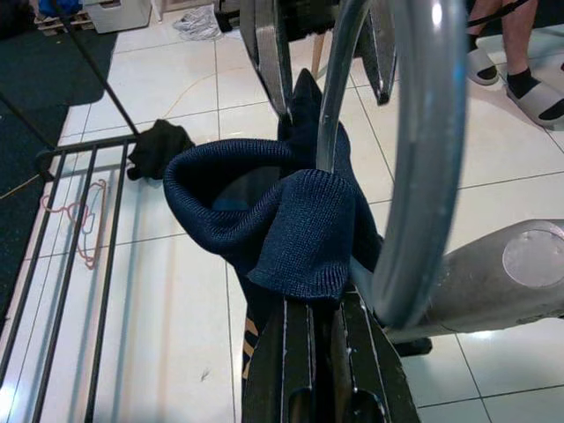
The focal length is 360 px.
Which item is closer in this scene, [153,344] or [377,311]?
[377,311]

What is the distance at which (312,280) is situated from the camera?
8.2 centimetres

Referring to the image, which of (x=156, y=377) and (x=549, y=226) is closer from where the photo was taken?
(x=549, y=226)

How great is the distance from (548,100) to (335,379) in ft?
5.00

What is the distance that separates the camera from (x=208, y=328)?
94.5 cm

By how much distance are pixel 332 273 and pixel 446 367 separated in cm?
91.7

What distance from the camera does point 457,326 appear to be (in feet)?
1.25

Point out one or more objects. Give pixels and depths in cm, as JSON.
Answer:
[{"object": "hook", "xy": [415, 176], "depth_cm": 5.4}]

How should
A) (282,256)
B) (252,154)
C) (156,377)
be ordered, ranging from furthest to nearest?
(156,377) > (252,154) > (282,256)

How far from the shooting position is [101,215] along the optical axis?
45.90 inches

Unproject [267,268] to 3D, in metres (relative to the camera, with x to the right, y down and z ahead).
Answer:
(-0.004, 0.014, 0.086)

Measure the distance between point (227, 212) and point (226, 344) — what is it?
88.8 centimetres

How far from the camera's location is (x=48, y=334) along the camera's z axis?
3.155 ft

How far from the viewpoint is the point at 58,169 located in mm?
1206

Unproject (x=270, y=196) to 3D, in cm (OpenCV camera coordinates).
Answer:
(-0.4, -0.4, 9.7)

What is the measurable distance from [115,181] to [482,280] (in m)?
1.21

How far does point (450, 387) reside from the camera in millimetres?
818

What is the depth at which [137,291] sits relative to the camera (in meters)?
1.02
